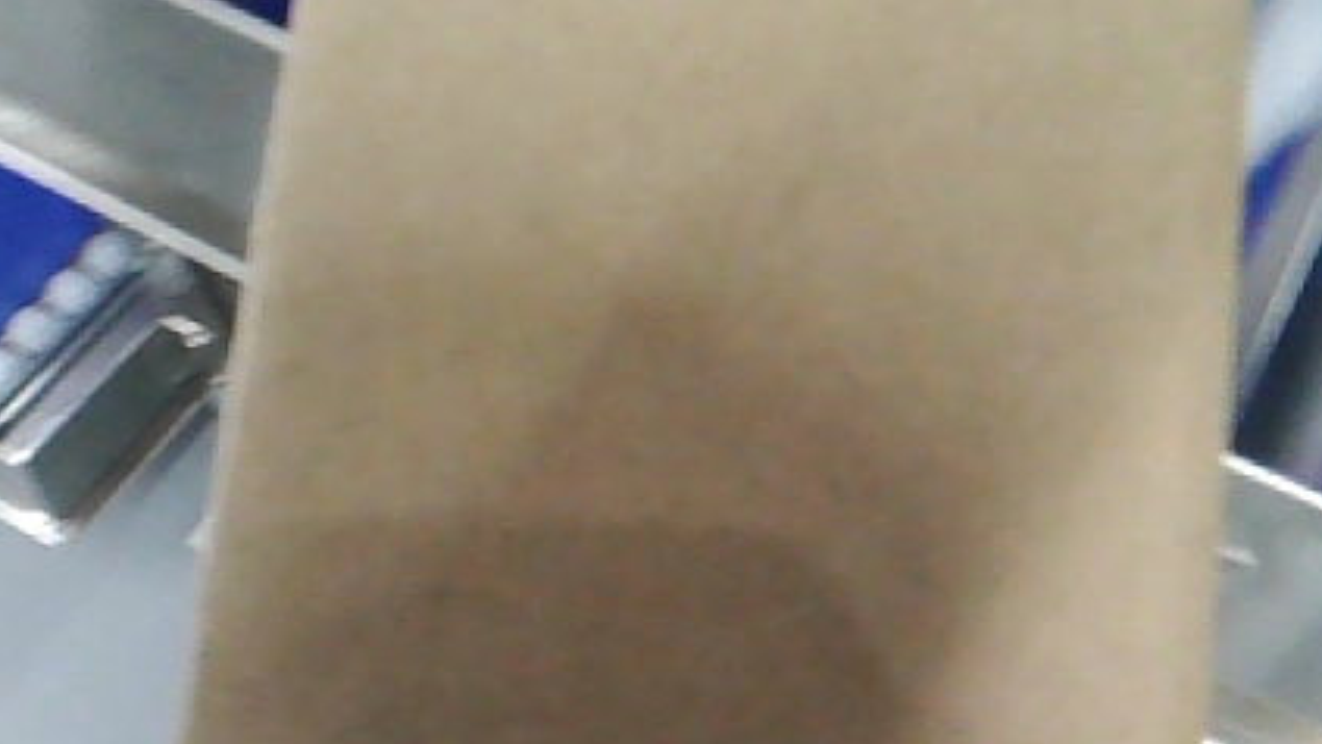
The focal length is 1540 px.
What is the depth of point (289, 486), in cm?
8.1
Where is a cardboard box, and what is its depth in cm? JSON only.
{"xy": [751, 370], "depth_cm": 7.9}
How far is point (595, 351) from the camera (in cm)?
8.0
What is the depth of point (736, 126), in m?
0.081
